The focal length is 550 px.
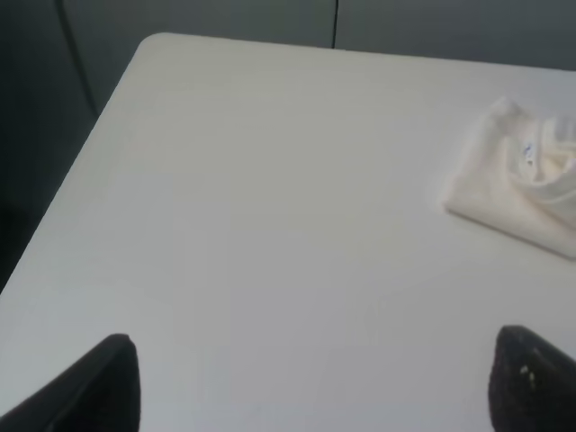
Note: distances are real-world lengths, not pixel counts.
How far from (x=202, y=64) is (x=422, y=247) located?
14.20 inches

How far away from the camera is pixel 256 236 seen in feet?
1.695

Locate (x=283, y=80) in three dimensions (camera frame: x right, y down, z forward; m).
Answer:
(-0.004, -0.161, 0.666)

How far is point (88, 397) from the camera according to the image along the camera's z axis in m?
0.089

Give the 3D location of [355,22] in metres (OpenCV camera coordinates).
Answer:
(0.102, -0.282, 0.818)

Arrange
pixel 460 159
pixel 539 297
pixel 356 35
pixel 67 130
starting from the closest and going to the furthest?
pixel 539 297 < pixel 460 159 < pixel 356 35 < pixel 67 130

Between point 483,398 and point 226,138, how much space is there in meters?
0.359

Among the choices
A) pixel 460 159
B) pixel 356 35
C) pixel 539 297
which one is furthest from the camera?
pixel 356 35

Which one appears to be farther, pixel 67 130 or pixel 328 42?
pixel 67 130

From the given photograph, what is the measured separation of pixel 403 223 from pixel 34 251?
1.127ft

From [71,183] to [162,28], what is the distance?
16.20 inches

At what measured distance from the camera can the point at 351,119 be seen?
625mm

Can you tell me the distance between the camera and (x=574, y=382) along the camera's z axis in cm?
8.8

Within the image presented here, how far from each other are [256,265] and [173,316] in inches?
3.40

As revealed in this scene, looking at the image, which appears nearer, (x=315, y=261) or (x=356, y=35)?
(x=315, y=261)

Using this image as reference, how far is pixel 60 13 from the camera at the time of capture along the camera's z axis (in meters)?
0.878

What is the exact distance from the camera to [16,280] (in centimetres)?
48.1

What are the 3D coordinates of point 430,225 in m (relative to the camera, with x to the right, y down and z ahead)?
(0.139, 0.012, 0.530)

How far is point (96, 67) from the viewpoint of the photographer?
0.956 metres

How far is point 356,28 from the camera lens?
824 millimetres

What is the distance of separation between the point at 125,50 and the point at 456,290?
2.264ft

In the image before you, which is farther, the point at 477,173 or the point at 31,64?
the point at 31,64

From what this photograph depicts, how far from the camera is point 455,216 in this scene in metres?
0.537
